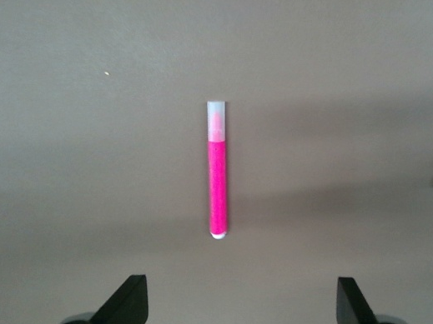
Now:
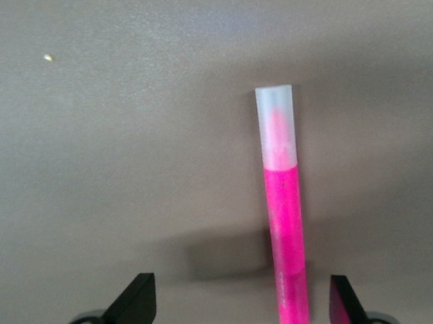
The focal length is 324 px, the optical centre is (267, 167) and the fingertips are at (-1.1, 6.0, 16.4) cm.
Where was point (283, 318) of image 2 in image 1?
[211, 223]
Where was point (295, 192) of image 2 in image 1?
[223, 155]
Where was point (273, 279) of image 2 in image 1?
[209, 202]
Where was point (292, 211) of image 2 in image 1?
[219, 164]
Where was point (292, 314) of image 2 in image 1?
[216, 218]
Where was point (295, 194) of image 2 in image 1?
[222, 156]
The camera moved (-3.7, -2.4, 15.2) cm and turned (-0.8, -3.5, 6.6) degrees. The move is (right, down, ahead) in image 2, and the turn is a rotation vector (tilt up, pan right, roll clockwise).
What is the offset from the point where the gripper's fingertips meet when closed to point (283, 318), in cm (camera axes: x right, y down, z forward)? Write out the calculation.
In image 1: (211, 223)
Lens distortion: small
Corrected for the turn = (211, 223) rotated by (0.8, 3.5, -6.6) degrees = (238, 223)
Shift in y = 223 - 318 = -95 px
Pixels from centre = 223 - 167 = 56 px
Depth = (focal length * move down - pixels from centre * move ahead) / shift = (324 * (-2.4) - 56 * 15.2) / (-95) = (-777.6 - 851.2) / (-95) = -1628.8 / (-95) = 17.1 cm
Right of the camera = (x - centre x) * depth / focal length = (283 - 267) * 17.1 / 324 = 0.8 cm
Down from the camera = (y - centre y) * depth / focal length = (318 - 167) * 17.1 / 324 = 8.0 cm
Offset = (right, down, depth) - fingertips = (0.8, 8.0, 17.1) - (-1.1, 6.0, 16.4) = (1.9, 2.0, 0.7) cm
If I closed now, would that point be between the fingertips? no
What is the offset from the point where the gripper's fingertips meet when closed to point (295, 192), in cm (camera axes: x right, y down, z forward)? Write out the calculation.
In image 1: (223, 155)
Lens distortion: small
Corrected for the turn = (223, 155) rotated by (0.8, 3.5, -6.6) degrees = (242, 155)
Shift in x = 242 - 295 = -53 px
Pixels from centre = 242 - 267 = -25 px
Depth = (focal length * move right - pixels from centre * move ahead) / shift = (324 * (-3.7) - (-25) * 15.2) / (-53) = (-1198.8 - (-380)) / (-53) = -818.8 / (-53) = 15.4 cm
Right of the camera = (x - centre x) * depth / focal length = (295 - 267) * 15.4 / 324 = 1.3 cm
Down from the camera = (y - centre y) * depth / focal length = (192 - 167) * 15.4 / 324 = 1.2 cm
Offset = (right, down, depth) - fingertips = (1.3, 1.2, 15.4) - (-1.1, 6.0, 16.4) = (2.4, -4.8, -1.0) cm
If I closed now, would that point be between the fingertips? no
